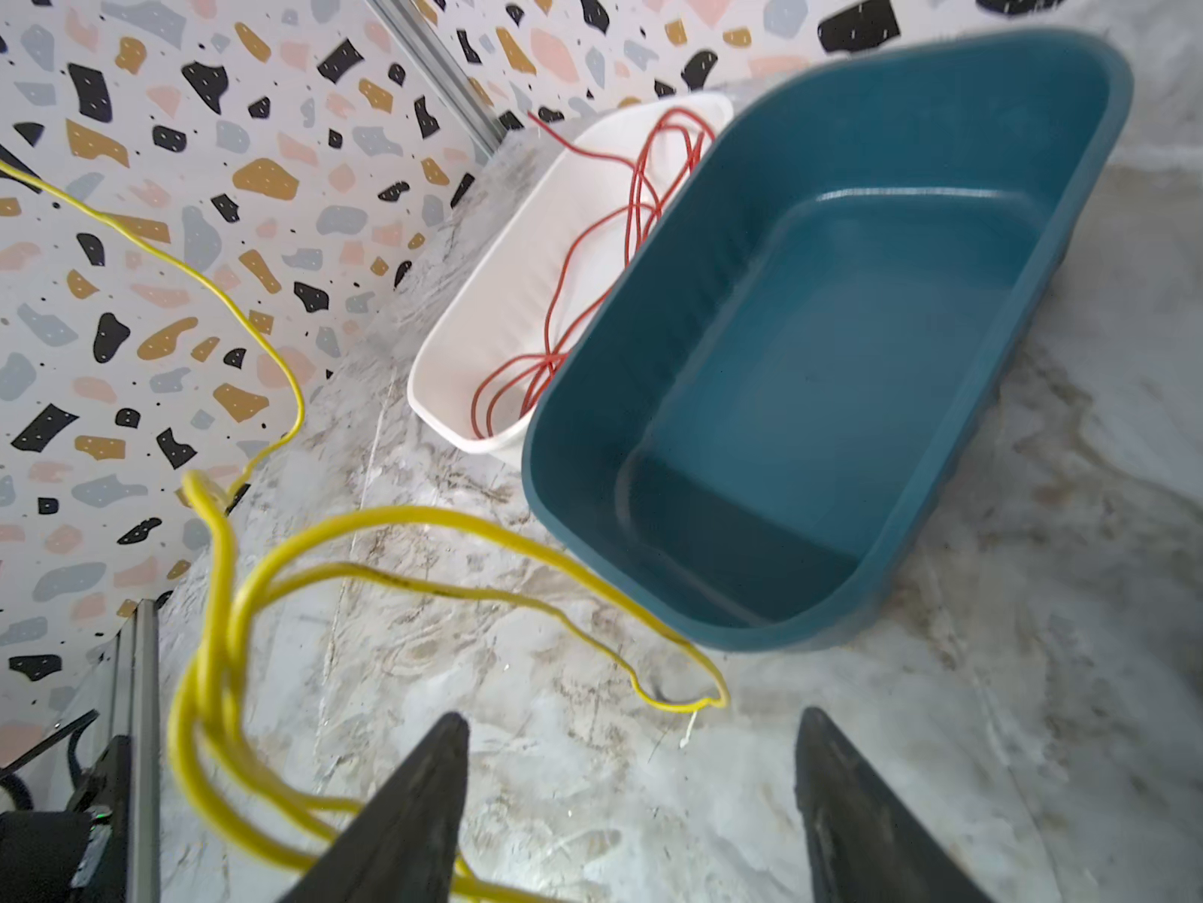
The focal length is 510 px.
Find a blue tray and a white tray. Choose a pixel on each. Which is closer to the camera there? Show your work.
Blue tray: pixel (770, 393), depth ≈ 25.2 cm
White tray: pixel (489, 327), depth ≈ 37.5 cm
Depths: 25.2 < 37.5
Closer: blue tray
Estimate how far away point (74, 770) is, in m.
0.450
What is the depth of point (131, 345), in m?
0.564
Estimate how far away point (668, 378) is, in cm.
27.8
